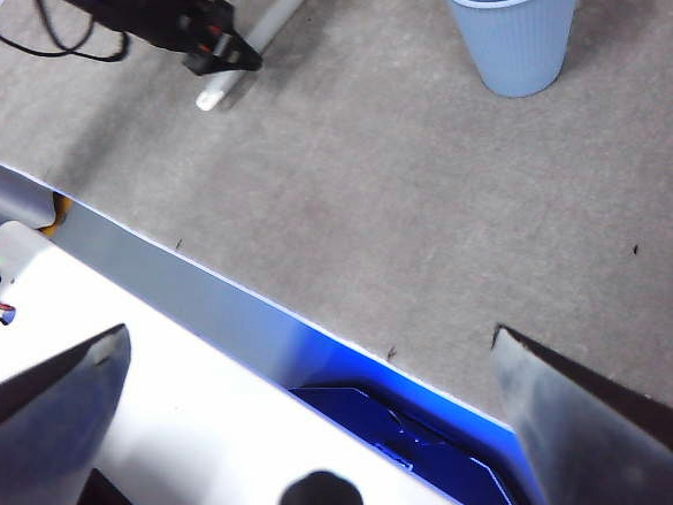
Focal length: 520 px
<question>On the wrist camera, does the arm need to shift up or down to be pointed dead at the ribbed blue plastic cup?</question>
<answer>up</answer>
<question>Q: lateral offset of the ribbed blue plastic cup from the end effector's fingertips. Report lengths in cm. Round it.</question>
<answer>right 11 centimetres</answer>
<question>How far must the jaws travel forward to reach the level of the ribbed blue plastic cup? Report lengths in cm. Round it.</question>
<answer>about 19 centimetres</answer>
